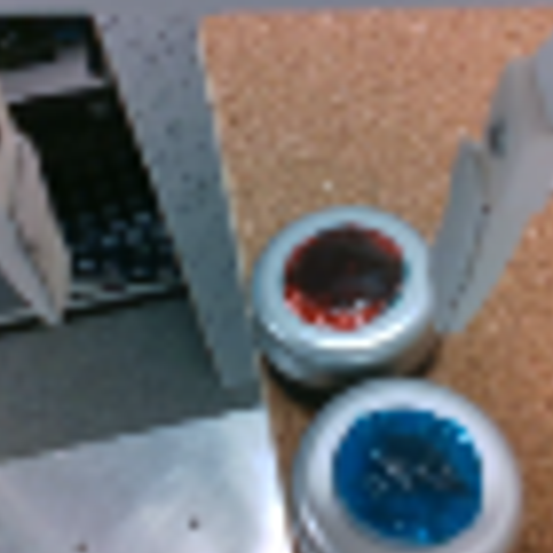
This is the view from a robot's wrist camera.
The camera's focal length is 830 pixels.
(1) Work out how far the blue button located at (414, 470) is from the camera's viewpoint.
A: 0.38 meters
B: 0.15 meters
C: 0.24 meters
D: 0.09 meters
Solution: C: 0.24 meters
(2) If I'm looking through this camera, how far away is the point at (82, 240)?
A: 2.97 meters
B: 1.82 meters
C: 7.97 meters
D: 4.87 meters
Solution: B: 1.82 meters
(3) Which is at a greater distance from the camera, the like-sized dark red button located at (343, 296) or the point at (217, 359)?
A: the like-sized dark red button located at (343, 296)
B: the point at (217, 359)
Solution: B: the point at (217, 359)
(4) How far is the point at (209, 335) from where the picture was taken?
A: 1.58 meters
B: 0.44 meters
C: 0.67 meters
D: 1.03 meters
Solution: A: 1.58 meters
